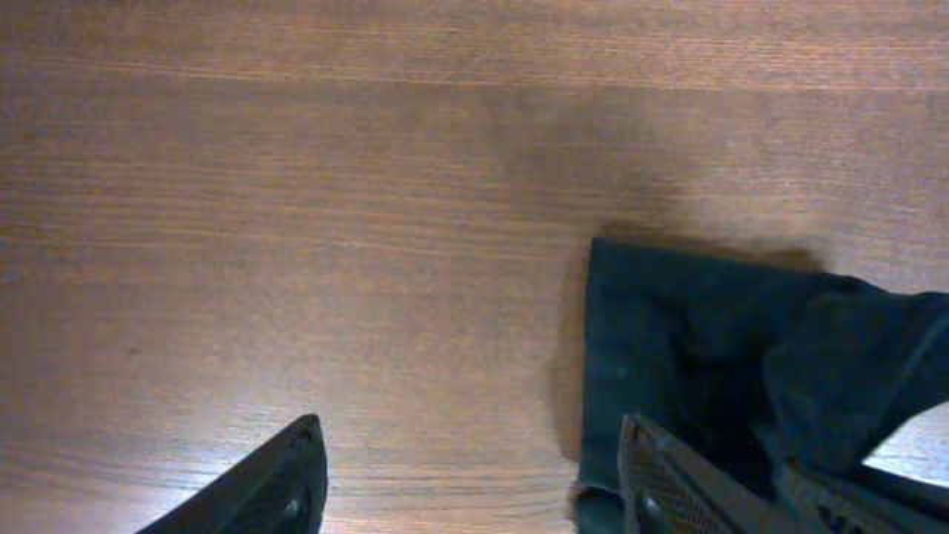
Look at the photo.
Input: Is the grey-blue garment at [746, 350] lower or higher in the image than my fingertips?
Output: higher
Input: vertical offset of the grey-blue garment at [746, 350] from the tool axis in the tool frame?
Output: down: 9.8 centimeters
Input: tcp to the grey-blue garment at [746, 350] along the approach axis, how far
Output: approx. 16.5 centimeters
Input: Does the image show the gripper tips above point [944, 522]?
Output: yes
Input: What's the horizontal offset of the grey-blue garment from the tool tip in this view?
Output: right: 16.2 centimeters
